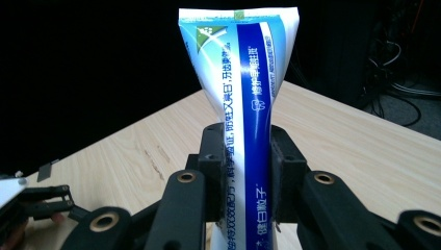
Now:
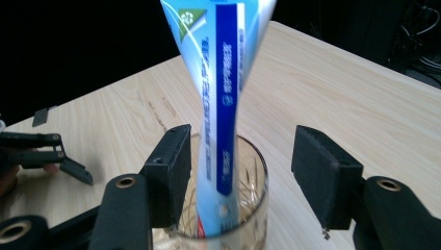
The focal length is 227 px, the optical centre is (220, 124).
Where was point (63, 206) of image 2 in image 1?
out of view
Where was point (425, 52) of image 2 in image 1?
[396, 78]
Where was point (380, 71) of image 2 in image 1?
[343, 109]
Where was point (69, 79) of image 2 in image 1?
[70, 133]
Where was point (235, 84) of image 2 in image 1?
moved
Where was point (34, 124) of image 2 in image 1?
[39, 179]
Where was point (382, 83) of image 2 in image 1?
[345, 120]
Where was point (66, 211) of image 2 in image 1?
out of view
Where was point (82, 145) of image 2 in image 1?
[85, 196]
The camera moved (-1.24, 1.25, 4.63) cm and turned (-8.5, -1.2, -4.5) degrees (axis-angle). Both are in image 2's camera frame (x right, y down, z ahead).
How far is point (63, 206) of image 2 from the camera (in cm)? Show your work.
Same point in image 1: out of view, so can't triangulate
Estimated depth ≈ 26.7 cm
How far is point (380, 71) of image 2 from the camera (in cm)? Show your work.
Same point in image 1: (343, 109)
Lens distortion: small
Without the rotation = (343, 109) rotated by (8.5, 1.2, 4.5) degrees = (354, 85)
Parallax in x = 354 - 380 = -26 px
Pixels from centre = 354 - 220 = 134 px
Depth = (focal length · move right - pixels from centre · move ahead) / parallax = (227 · (-1.24) - 134 · 4.63) / (-26) = (-281.48 - 620.42) / (-26) = -901.9 / (-26) = 34.7 cm
